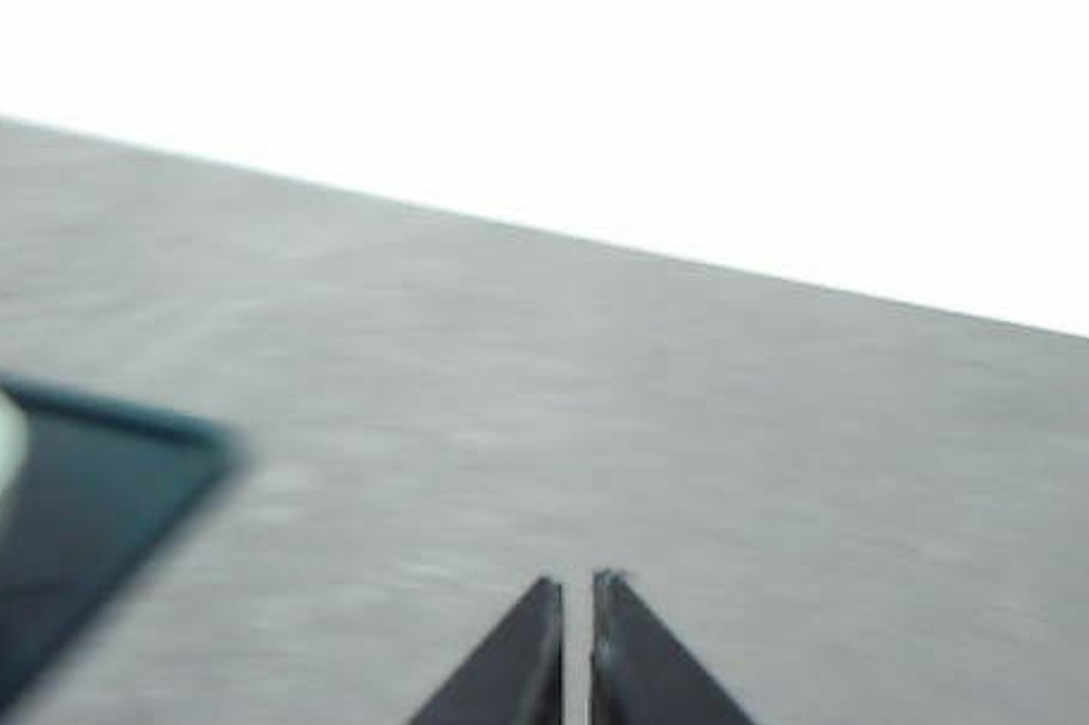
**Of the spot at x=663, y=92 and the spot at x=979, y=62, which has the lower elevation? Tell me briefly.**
The spot at x=663, y=92 is lower.

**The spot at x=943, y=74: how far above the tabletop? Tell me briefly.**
It's 0.148 m up.

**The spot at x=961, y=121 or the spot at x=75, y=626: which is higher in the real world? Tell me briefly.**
The spot at x=961, y=121 is higher.

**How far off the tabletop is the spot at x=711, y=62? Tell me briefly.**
It's 0.130 m up.

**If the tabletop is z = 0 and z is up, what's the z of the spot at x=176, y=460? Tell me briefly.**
Its height is 0.000 m.

